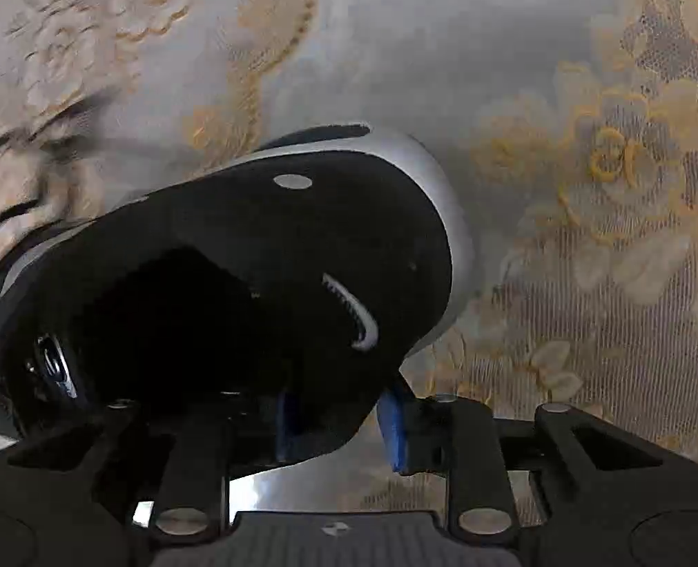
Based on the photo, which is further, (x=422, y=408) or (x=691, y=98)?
(x=691, y=98)

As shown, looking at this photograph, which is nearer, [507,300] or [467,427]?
[467,427]

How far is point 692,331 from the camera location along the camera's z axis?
186 millimetres

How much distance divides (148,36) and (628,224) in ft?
0.828

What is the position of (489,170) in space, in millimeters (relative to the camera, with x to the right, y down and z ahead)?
(58, -46, 202)

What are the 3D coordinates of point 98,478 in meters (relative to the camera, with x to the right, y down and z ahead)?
(-0.034, 0.028, 0.062)

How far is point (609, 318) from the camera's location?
7.75 inches

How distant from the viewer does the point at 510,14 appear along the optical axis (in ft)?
0.620

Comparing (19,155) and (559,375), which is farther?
(19,155)

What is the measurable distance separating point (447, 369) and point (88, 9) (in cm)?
28.3

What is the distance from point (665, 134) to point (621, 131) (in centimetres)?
2.0

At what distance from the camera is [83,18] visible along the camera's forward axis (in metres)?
0.250

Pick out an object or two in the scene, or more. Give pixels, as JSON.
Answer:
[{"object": "sneaker", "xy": [234, 266]}]

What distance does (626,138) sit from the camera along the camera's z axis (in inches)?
7.24

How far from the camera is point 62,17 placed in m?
0.254

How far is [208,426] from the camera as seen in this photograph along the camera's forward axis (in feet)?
0.264

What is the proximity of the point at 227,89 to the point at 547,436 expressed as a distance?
21.2 cm

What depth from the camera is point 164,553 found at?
0.163 feet
